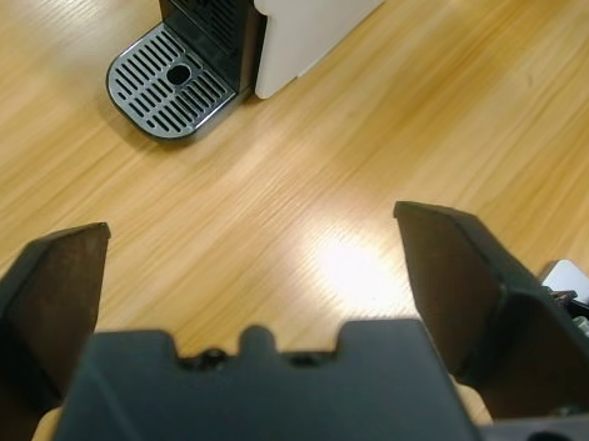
In terms of width, is the drip tray near (164,86) smaller than 10 cm?
Yes

is the drip tray near (164,86) left or right of the white coffee machine near (258,1) in this picture?
Left

